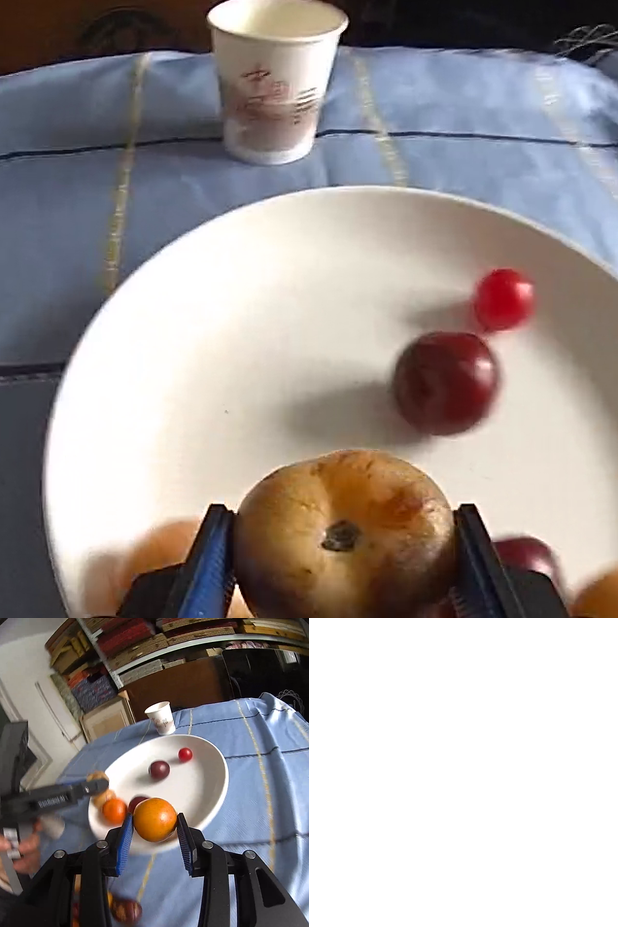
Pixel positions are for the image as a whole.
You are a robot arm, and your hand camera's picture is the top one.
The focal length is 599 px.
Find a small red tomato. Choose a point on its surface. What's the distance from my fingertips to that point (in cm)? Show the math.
Where the fingertips would meet: at (339, 530), depth: about 13.1 cm
Small red tomato: at (502, 300), depth: about 24.7 cm
Forward = object depth - fingertip depth = 24.7 - 13.1 = 11.6 cm
Right of the fingertips: about 6.9 cm
Down from the fingertips: about -6.6 cm
Distance = sqrt(forward^2 + right^2 + down^2) = sqrt(11.6^2 + 6.9^2 + (-6.6)^2) = 15.0 cm
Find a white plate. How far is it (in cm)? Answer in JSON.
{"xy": [311, 279], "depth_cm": 25.4}
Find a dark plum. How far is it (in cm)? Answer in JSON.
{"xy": [444, 383], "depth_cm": 20.4}
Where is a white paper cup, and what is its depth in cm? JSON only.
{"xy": [274, 77], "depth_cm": 27.7}
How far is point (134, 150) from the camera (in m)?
0.324
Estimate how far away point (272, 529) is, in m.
0.108
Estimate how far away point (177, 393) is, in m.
0.213
